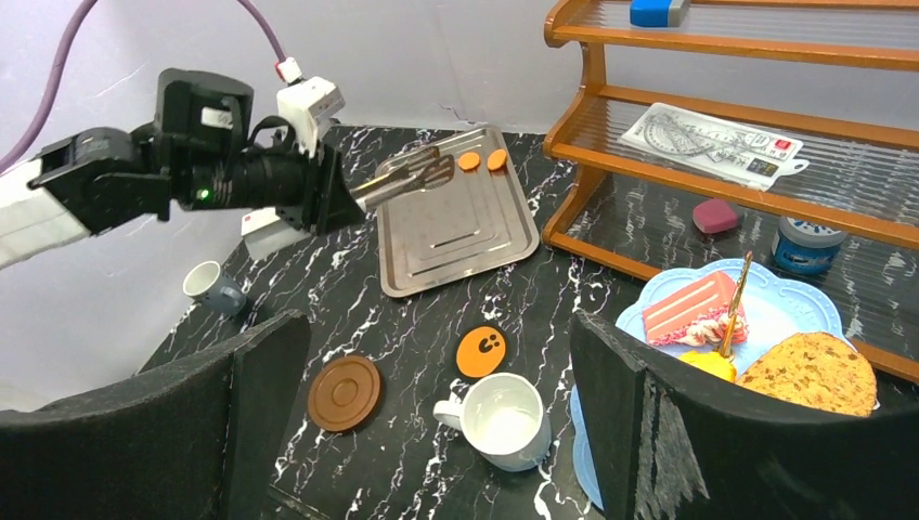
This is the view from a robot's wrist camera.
The grey mug: how long? A rough figure will do. 10 cm.
how wide the grey mug is? A rough figure will do. 6 cm.
Which is farther away in this picture, the pink cake or the cookie? The pink cake.
Could you tell me how far apart the grey mug at pixel x=212, y=286 and the cookie at pixel x=814, y=374 really are? A rough figure will do. 78 cm.
